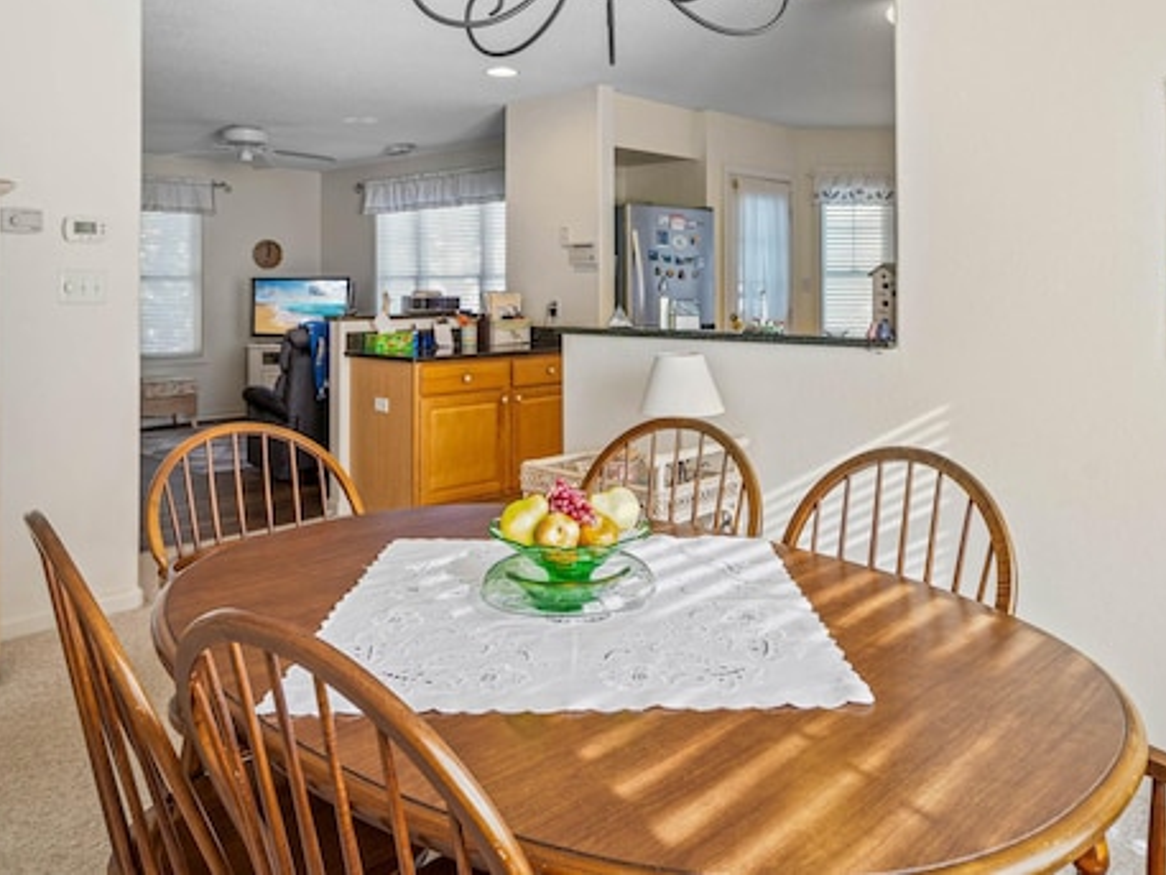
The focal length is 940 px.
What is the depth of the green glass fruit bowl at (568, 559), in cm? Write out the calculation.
Edges: (488, 529), (648, 532)
Real size ≈ 23.8 cm
Apparent size = sqrt((648 - 488)^2 + (532 - 529)^2) = 160 px
Depth = focal length * real size / apparent size = 940 * 23.8 / 160 = 139.8 cm
